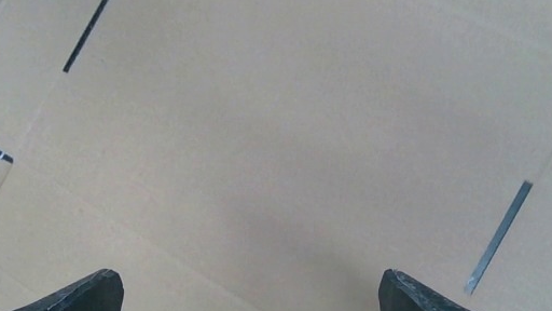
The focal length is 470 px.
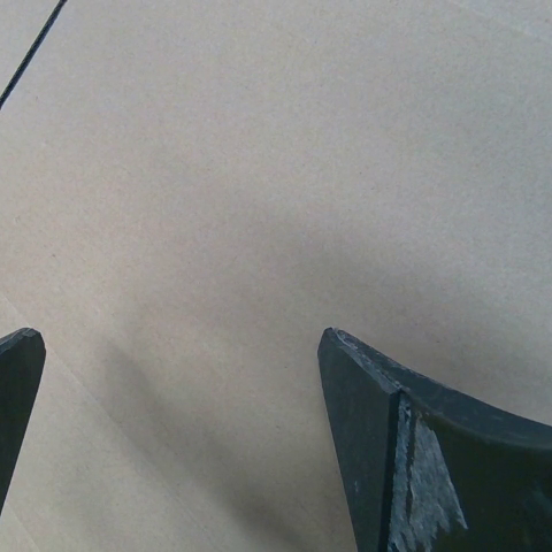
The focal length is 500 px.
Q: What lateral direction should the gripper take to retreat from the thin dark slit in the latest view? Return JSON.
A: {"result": "right"}
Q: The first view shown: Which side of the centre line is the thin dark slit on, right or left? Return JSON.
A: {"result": "right"}
